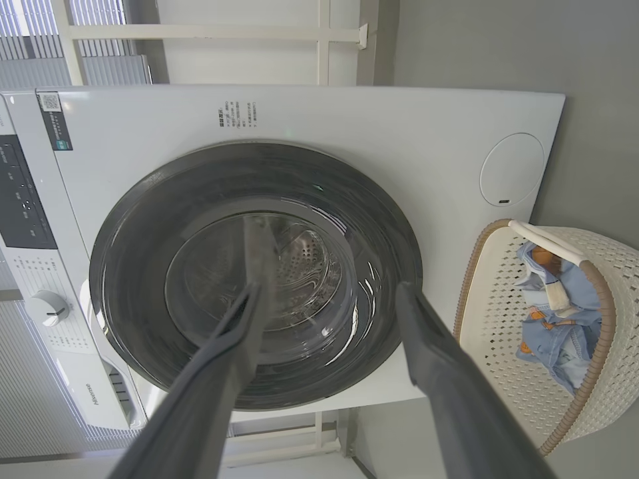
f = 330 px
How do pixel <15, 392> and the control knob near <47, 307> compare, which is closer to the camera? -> The control knob near <47, 307>.
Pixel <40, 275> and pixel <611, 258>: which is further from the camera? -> Pixel <40, 275>.
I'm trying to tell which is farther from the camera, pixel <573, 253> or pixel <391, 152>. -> Pixel <391, 152>.
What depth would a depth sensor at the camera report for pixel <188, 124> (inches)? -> 15.2 inches.
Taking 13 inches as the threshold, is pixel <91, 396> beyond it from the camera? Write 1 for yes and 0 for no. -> 1
